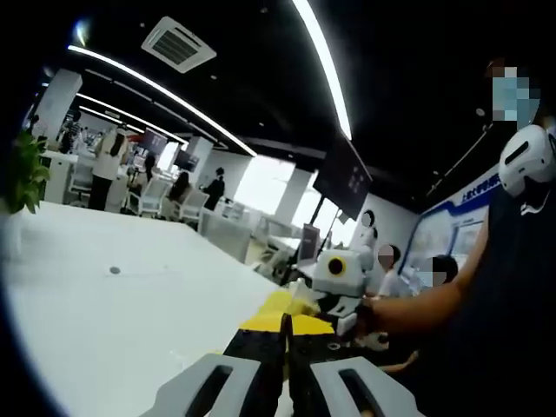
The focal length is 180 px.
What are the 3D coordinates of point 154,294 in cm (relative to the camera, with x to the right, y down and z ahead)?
(-37.6, 19.4, 39.2)

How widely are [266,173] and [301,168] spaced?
99.8cm

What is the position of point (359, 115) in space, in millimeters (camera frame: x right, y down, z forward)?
(1031, -1568, 2150)

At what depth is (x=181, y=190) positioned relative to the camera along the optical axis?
2.735 m

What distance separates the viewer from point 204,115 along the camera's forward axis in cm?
309.9

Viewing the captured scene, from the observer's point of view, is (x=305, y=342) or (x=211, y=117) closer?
(x=305, y=342)

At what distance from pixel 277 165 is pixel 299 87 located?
9.317 ft

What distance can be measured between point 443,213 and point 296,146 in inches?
129.98

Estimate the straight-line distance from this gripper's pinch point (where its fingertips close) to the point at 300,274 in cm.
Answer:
81.8

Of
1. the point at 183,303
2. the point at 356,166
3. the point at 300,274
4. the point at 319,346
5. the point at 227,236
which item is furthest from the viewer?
the point at 227,236

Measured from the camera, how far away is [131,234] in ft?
1.971

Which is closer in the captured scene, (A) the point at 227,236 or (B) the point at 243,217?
(A) the point at 227,236

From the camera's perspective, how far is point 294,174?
469.5 cm

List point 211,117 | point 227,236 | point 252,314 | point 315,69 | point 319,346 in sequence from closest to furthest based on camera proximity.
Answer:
point 319,346, point 252,314, point 227,236, point 315,69, point 211,117

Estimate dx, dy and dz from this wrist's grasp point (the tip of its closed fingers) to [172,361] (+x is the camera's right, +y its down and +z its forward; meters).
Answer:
(-0.224, 0.219, 0.107)

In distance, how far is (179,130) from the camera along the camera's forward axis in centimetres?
467.7

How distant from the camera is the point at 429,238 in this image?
92.99 inches

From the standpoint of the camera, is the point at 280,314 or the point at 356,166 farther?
the point at 356,166

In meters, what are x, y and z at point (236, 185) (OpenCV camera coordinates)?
(-1.462, -1.149, 5.093)

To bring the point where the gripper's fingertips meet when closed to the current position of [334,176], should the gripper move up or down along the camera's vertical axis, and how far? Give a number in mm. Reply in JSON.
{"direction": "up", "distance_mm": 295}

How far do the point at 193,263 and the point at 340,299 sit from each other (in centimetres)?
66.5

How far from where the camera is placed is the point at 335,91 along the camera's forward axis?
56.78 inches

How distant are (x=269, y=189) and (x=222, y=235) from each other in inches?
149.69

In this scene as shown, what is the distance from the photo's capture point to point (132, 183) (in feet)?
6.558

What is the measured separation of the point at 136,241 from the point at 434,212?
3880 mm

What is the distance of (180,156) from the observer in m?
2.763

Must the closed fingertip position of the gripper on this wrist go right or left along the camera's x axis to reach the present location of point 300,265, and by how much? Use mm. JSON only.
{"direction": "right", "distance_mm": 71}
